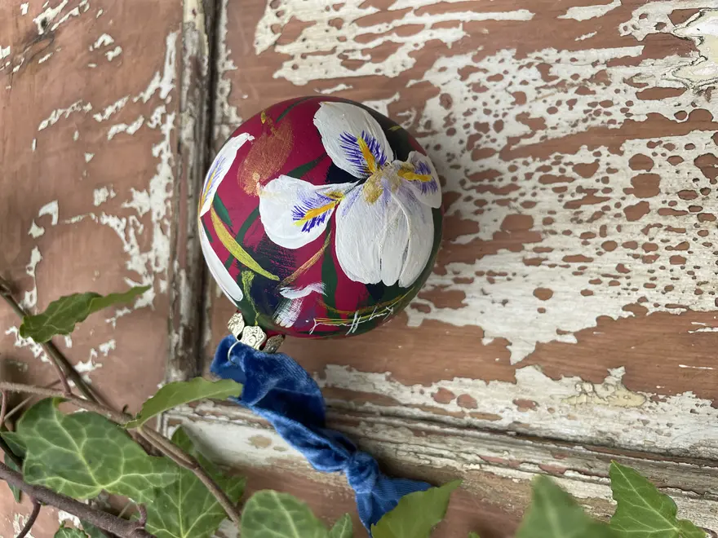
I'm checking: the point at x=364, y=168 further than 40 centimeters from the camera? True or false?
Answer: False
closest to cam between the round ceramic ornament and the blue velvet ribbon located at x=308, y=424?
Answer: The round ceramic ornament
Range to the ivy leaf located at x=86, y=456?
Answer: 21.7 centimeters
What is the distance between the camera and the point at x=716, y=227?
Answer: 23.1 centimeters
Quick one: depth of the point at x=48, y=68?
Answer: 31.3 centimeters
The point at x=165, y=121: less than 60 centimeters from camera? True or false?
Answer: True
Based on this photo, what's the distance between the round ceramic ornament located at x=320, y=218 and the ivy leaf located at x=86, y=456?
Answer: 10.6 centimeters
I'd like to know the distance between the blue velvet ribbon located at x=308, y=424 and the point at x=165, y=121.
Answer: 13.9 centimeters
